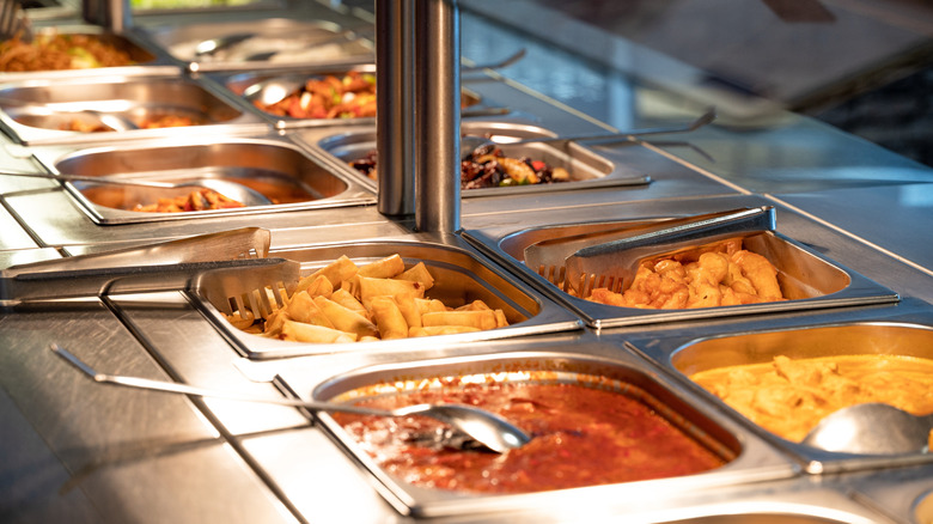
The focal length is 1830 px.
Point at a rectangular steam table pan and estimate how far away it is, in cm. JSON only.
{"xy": [549, 370], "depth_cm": 132.3}
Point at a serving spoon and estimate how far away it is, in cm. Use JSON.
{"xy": [449, 415], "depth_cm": 120.3}
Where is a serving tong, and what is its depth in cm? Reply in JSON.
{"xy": [636, 247], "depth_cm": 153.3}
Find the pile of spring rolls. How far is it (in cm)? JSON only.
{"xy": [369, 305], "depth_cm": 144.2}
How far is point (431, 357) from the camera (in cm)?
130.9
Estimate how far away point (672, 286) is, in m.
1.501
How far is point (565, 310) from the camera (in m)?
1.399
